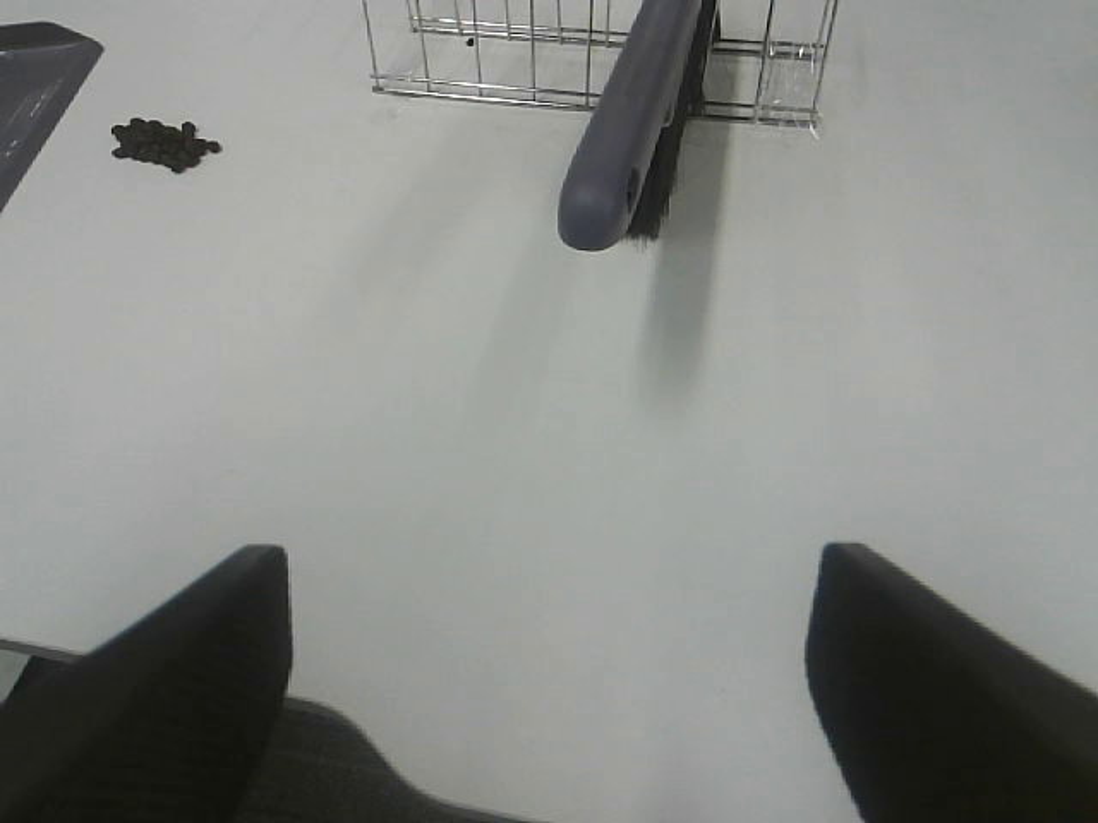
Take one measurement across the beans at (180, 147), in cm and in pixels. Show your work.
Physical size ≈ 6.7 cm
Opposite edges: (118, 143), (221, 151)
Size in the image = √((221 − 118)² + (151 − 143)²) = 103 px
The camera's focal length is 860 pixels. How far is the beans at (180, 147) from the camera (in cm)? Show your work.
Distance from the camera = focal length × physical size ÷ size in the image = 860 × 6.7 ÷ 103 = 55.9 cm
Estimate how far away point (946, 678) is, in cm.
8.6
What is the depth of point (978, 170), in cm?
51.5
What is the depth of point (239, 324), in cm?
45.4
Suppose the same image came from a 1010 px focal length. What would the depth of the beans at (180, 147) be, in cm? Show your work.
Distance from the camera = focal length × physical size ÷ size in the image = 1010 × 6.7 ÷ 103 = 65.7 cm
